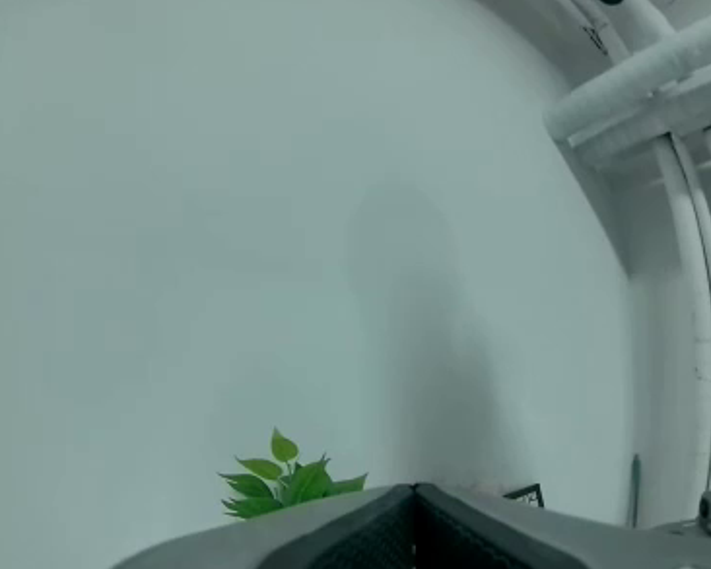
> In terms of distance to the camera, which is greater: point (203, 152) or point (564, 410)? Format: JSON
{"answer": "point (564, 410)"}
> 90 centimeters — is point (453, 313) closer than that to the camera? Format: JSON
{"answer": true}
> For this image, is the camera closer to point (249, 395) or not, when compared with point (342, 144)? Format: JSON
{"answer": true}
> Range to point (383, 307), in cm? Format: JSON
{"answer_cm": 47.4}
